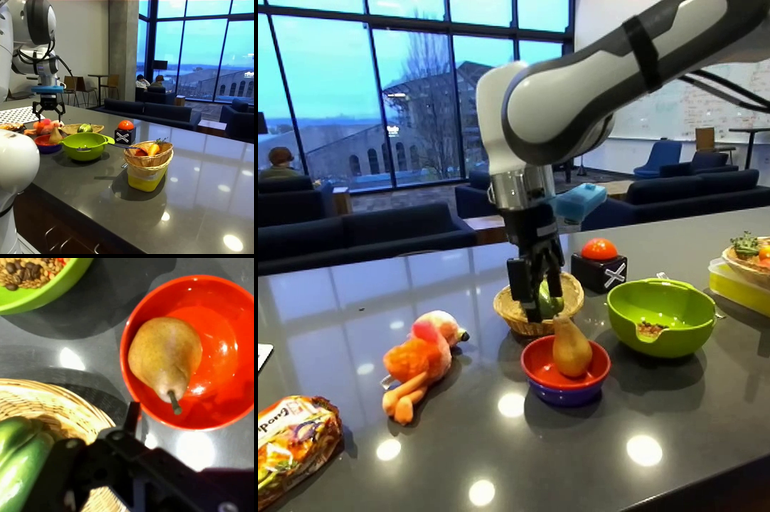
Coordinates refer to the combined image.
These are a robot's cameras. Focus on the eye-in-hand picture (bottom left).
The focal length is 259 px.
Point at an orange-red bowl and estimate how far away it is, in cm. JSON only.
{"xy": [241, 339], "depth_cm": 26.8}
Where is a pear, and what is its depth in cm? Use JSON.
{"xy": [166, 353], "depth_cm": 19.2}
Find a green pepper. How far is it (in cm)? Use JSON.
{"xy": [5, 462], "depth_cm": 21.9}
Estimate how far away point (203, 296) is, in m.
0.246
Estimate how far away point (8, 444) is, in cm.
22.3
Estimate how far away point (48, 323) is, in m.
0.273
